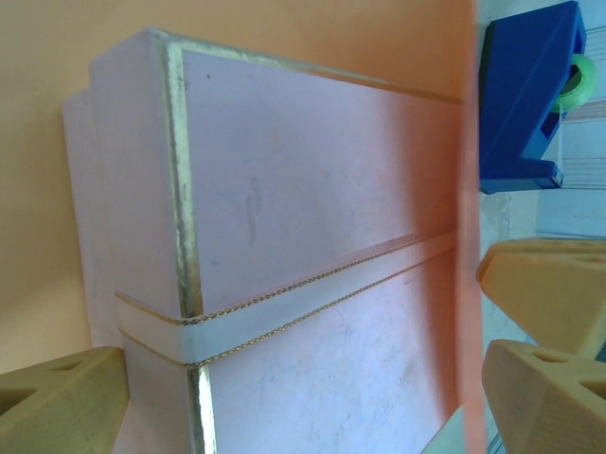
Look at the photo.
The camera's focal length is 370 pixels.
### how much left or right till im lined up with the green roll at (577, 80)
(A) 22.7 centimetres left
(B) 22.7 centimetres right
B

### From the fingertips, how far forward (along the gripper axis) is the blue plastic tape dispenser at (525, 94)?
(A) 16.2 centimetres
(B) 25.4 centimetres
B

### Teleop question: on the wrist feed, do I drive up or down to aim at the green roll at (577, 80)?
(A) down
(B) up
B

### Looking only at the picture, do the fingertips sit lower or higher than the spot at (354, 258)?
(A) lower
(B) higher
A

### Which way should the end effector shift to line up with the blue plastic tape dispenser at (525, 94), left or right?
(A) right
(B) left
A

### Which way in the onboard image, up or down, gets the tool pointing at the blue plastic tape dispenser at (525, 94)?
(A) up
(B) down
A

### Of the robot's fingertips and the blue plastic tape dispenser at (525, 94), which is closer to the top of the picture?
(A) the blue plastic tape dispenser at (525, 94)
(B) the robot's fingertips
A

